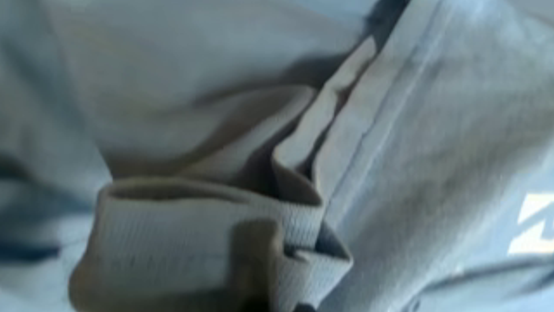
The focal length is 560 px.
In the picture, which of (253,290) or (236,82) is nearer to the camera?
(253,290)

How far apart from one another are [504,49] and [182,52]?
5.83 inches

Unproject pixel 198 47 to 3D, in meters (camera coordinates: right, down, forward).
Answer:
(-0.030, -0.041, 0.212)

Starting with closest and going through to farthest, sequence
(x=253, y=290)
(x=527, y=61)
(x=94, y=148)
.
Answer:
(x=253, y=290)
(x=94, y=148)
(x=527, y=61)

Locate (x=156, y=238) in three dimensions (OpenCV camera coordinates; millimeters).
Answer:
(-26, 17, 122)

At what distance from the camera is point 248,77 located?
223 millimetres

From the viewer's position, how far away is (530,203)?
0.990 ft

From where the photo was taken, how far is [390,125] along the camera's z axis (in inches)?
9.73

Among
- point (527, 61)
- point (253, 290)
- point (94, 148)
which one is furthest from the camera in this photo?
point (527, 61)

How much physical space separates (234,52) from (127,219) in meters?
0.111

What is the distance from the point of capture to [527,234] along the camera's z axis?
31.4 cm

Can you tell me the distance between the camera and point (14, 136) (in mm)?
201

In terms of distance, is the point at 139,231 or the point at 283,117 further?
the point at 283,117

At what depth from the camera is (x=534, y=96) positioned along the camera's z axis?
0.881ft

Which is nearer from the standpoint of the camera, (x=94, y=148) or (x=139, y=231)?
(x=139, y=231)

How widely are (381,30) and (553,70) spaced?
9.5 cm

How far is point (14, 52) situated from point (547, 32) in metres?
0.230

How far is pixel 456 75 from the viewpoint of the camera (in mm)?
253

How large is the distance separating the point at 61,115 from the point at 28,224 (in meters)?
0.044

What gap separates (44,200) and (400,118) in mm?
150

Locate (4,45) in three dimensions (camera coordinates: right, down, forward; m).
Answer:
(-0.092, -0.037, 0.188)

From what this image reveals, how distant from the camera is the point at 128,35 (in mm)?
201

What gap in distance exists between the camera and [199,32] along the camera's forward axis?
211 mm
